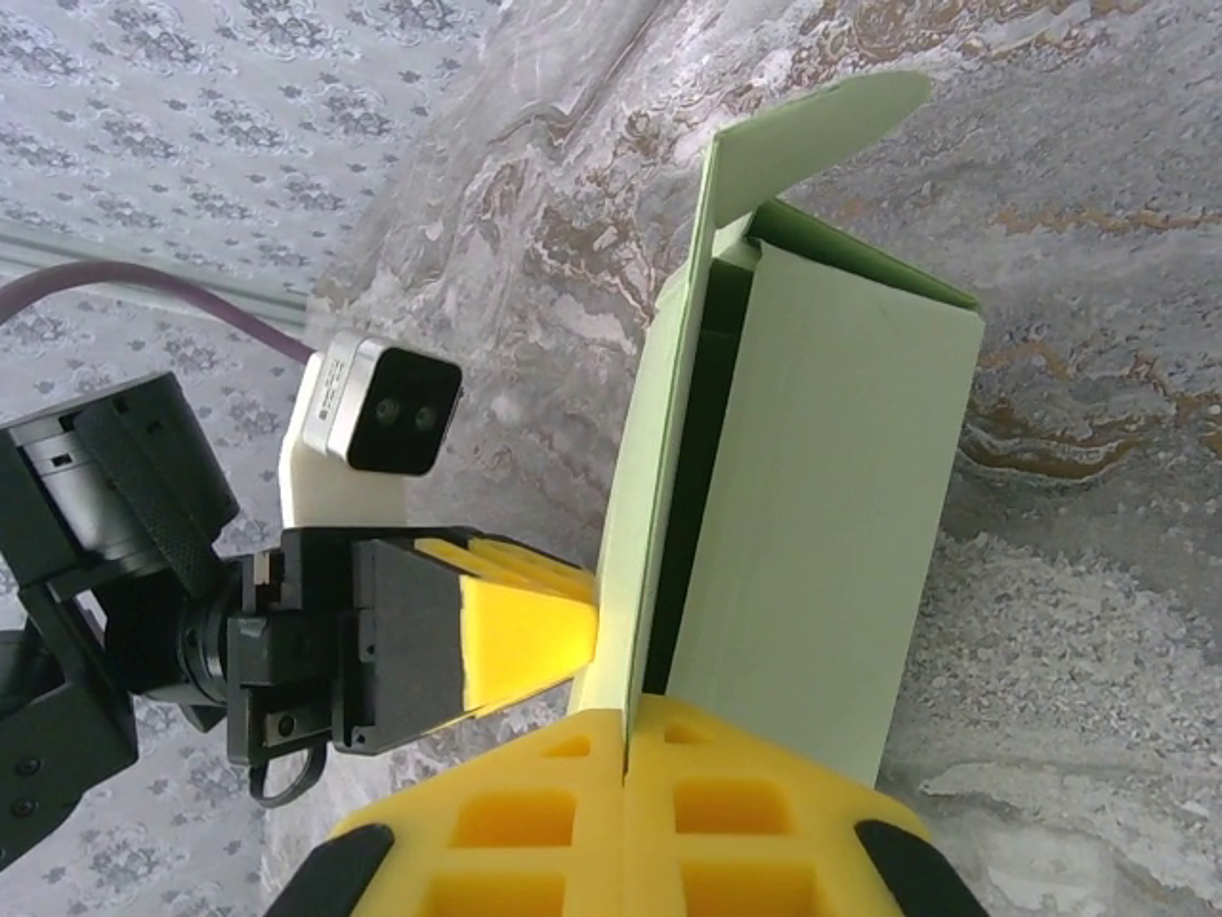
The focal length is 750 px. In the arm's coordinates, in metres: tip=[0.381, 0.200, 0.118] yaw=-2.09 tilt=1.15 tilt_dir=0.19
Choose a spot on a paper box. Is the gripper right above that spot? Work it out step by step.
Paper box: at (804, 381)
Going straight down, the gripper lands at: (833, 731)
Error right in the image ≈ 0.016 m, after correcting for the viewing angle (in raw pixels, the point is left of the landing spot)
Error up in the image ≈ 0.048 m
Image right, in the arm's axes = (cos(yaw), sin(yaw)) = (cos(-2.09), sin(-2.09)) = (-0.496, -0.868)
Image up, in the arm's axes = (-sin(yaw), cos(yaw)) = (0.868, -0.496)
Move = error right × image right + error up × image up = 0.016 × (-0.496, -0.868) + 0.048 × (0.868, -0.496) = (0.034, -0.038) m
Goal = tip + move = (0.381, 0.200) + (0.034, -0.038) = (0.415, 0.162) m
Distance to move = √(0.034² + (-0.038)²) = 0.051 m
Lined up (within 0.02 m)? 0.051 ≥ 0.02, so no
